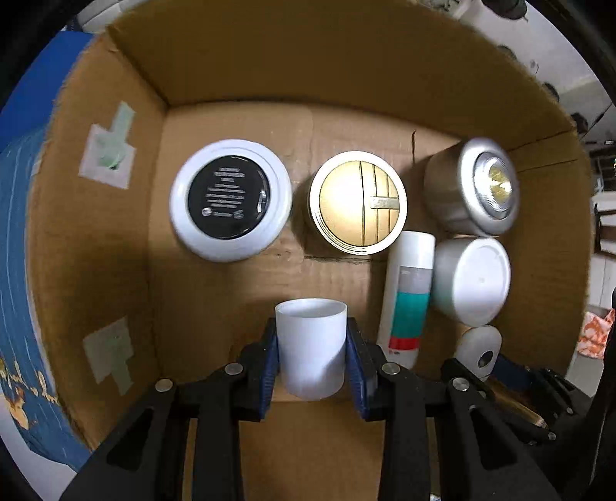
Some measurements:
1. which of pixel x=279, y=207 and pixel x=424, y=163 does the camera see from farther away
Pixel x=424, y=163
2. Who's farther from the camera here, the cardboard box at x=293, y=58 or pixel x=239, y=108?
Pixel x=239, y=108
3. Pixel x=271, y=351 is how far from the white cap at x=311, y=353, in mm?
17 mm
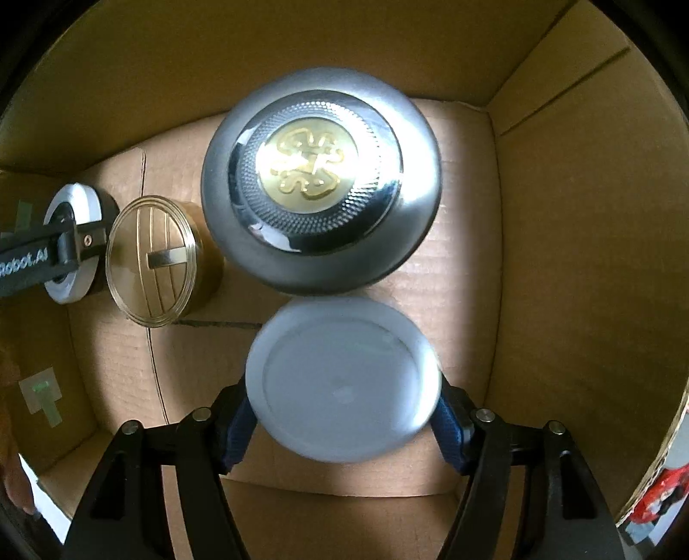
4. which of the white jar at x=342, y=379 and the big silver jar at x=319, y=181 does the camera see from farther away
The white jar
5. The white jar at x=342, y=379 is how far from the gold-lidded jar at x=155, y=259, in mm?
91 mm
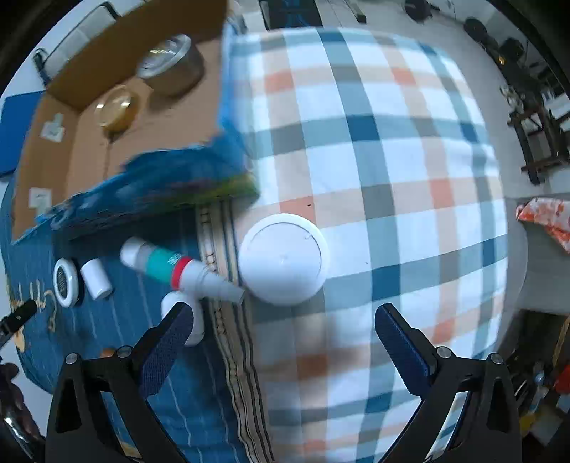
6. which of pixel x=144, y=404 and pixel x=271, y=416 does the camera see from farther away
Pixel x=271, y=416
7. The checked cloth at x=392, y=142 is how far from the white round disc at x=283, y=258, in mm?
149 mm
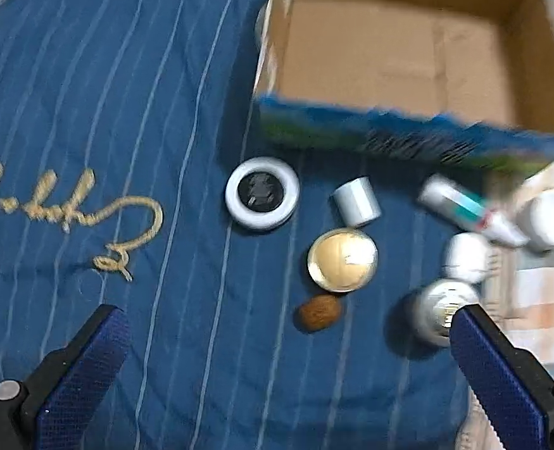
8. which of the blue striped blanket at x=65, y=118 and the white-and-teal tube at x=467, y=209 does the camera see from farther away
The blue striped blanket
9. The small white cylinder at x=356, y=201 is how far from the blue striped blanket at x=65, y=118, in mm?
369 mm
